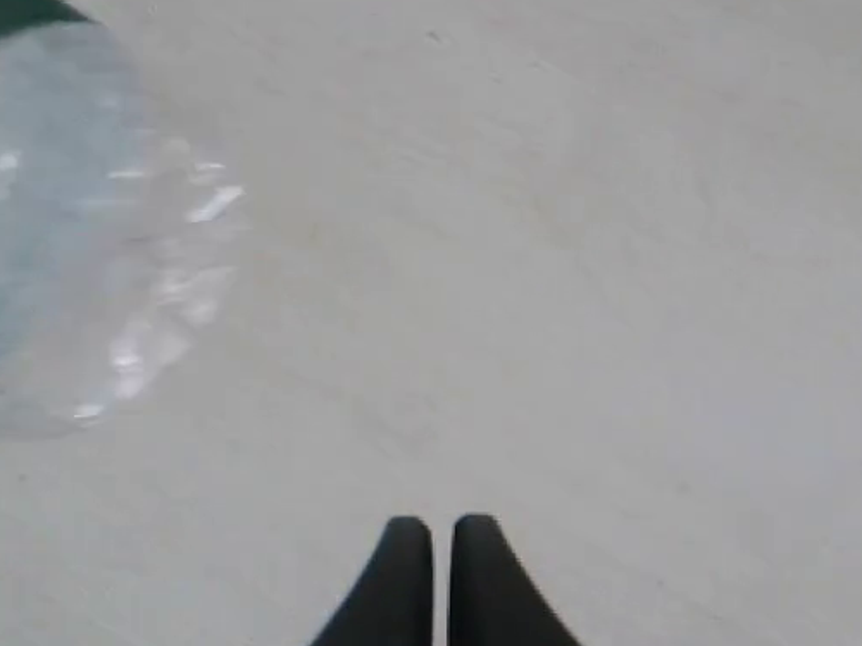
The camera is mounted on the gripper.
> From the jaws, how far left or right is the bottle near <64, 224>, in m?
0.135 meters left
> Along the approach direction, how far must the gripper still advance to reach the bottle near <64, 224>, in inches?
About 8.2 inches
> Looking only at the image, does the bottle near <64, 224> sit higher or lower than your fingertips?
Higher
